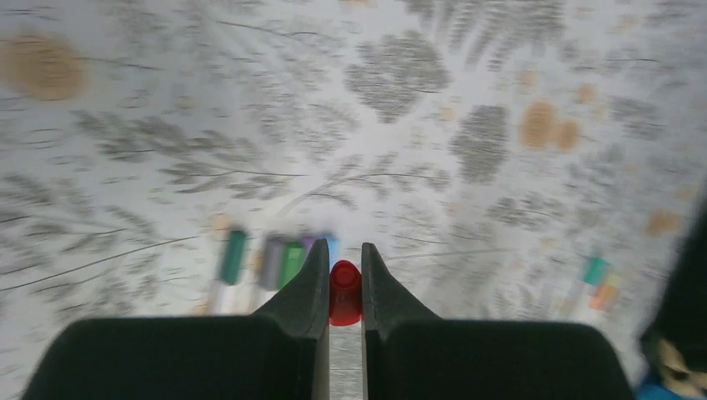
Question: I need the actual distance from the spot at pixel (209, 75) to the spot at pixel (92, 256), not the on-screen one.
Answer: Between the spot at pixel (209, 75) and the spot at pixel (92, 256), the distance is 4 in.

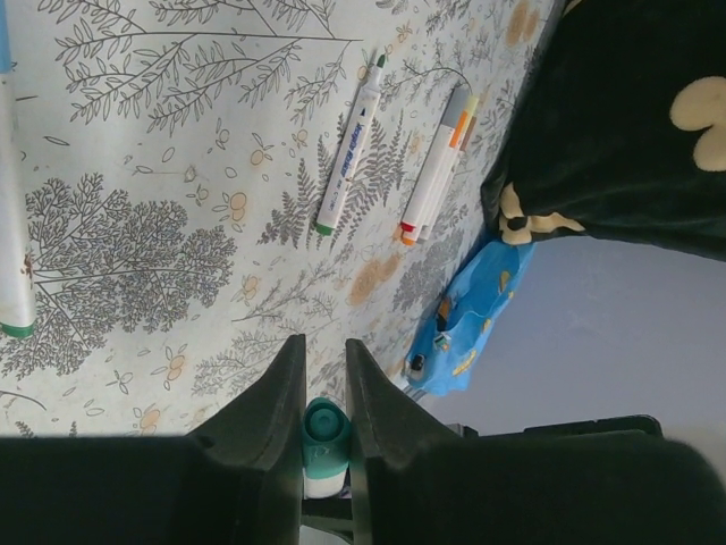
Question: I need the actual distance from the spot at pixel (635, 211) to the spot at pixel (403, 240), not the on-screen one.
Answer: Between the spot at pixel (635, 211) and the spot at pixel (403, 240), the distance is 11 in.

